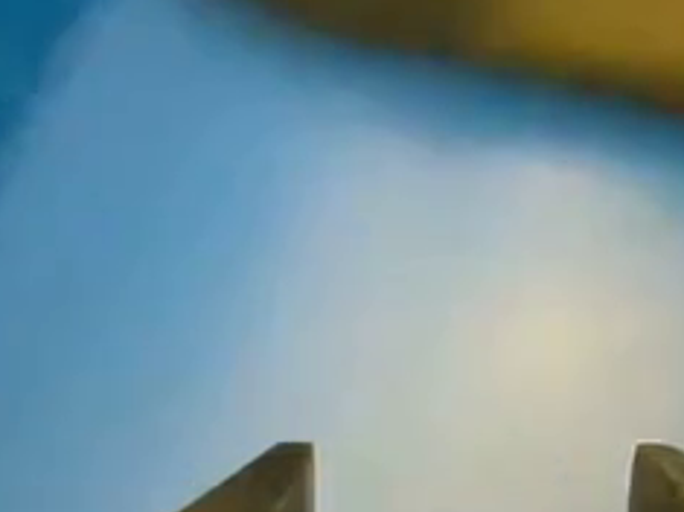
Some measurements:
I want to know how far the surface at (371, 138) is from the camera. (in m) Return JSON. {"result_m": 0.284}
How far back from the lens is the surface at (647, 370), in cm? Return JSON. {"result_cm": 24.9}
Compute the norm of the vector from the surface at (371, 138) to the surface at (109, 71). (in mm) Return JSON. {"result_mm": 84}
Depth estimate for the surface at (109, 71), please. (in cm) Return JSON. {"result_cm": 29.8}
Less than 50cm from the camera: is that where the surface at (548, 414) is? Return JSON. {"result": true}
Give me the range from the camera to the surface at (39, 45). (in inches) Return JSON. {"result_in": 11.6}
